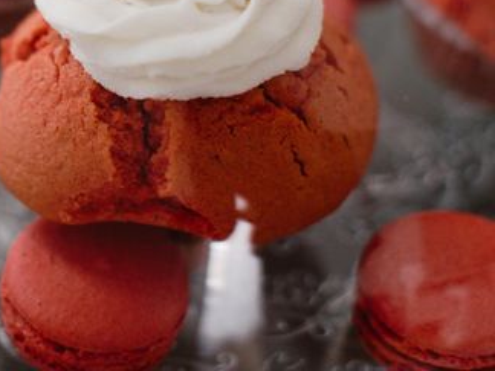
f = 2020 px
(1) Along the viewing direction, how far away is the point at (130, 84) (millimetres)? Say it as you would aloud.
Solution: Three hundred eighty-nine millimetres
(2) I want to know how far the macaron shell @ (98, 286) is from the camera. Report lengths in millimetres. Say it as you would aloud.
Solution: Four hundred three millimetres
(3) What distance is the point at (193, 260) from the camera at (millimetres)? Say it as you would aloud.
Solution: Four hundred eleven millimetres
(4) Please report the distance between the lens and the point at (78, 37). Report lengths in millimetres. Say it as you would aloud.
Solution: Three hundred eighty-eight millimetres
(5) Check whether the distance from the camera to the point at (150, 66) exceeds 180 millimetres.
Solution: Yes
